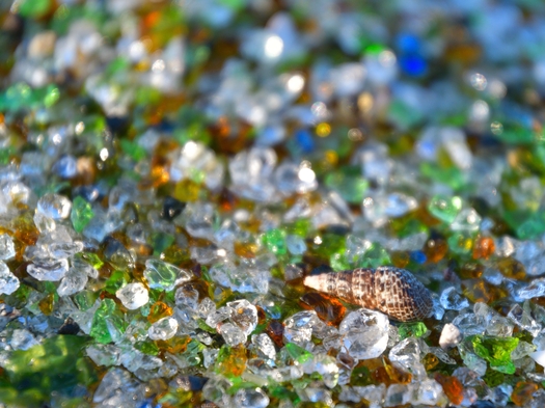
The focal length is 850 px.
From the viewpoint of this photo, the orange glass pebble at 324,307 is 4.2in away.
The straight-line distance between the spiral seashell at 378,291 and the orange glass pebble at 324,307 is 0.3in.
The clear glass pebble at 364,333 is at a depth of 4.1in.
The photo places the spiral seashell at 378,291 at a depth of 4.1in.
Looking through the camera, the spot at pixel 393,69 is about 4.0in away.
In camera coordinates, the spot at pixel 174,121 has a depth of 4.1in.
